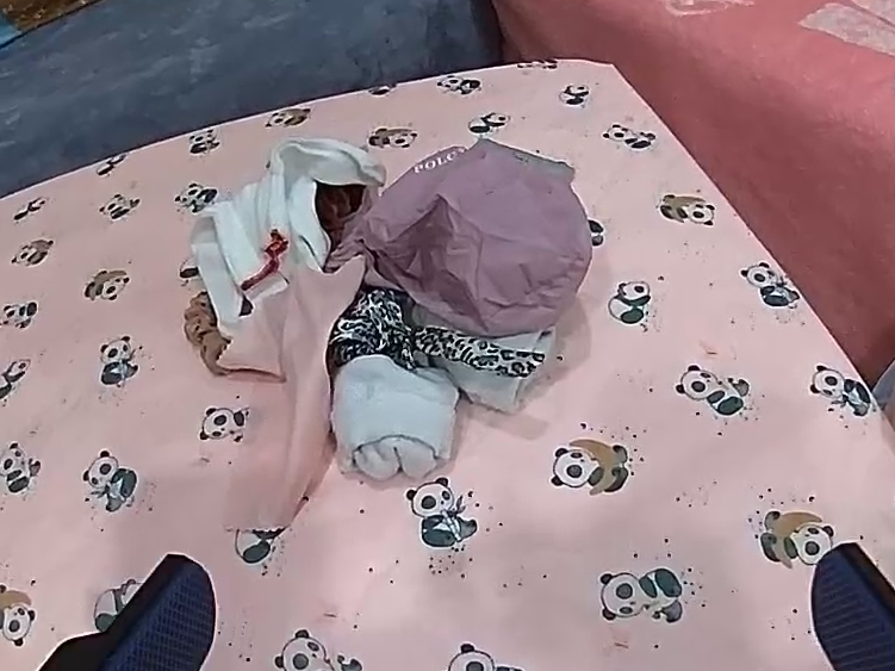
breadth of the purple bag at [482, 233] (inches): 3.4
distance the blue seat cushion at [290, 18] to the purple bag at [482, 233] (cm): 56.6
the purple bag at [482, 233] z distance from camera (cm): 30.2
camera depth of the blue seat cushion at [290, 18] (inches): 28.2
